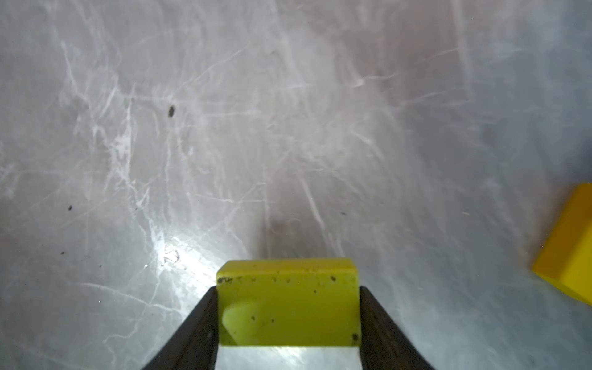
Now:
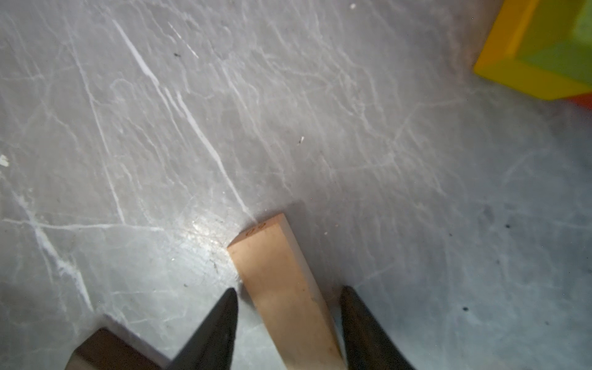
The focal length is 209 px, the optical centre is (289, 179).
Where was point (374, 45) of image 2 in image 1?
[475, 240]
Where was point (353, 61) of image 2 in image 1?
[461, 246]
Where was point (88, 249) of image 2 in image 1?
hidden
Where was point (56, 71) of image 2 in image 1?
[245, 201]
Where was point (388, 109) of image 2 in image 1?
[479, 281]
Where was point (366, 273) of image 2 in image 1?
out of view
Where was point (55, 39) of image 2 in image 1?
[252, 178]
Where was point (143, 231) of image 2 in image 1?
hidden
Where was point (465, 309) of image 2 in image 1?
out of view
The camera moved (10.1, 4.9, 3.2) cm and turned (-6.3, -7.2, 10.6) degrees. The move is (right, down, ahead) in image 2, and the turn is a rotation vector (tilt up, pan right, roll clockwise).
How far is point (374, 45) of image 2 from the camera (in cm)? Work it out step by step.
In image 1: (475, 240)
Lens distortion: small, but non-square pixels can throw off triangulation
Depth by eye ≈ 8.3 cm
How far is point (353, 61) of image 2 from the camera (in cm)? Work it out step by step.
In image 1: (461, 246)
Lens distortion: small, but non-square pixels can throw off triangulation
Depth by eye ≈ 8.5 cm
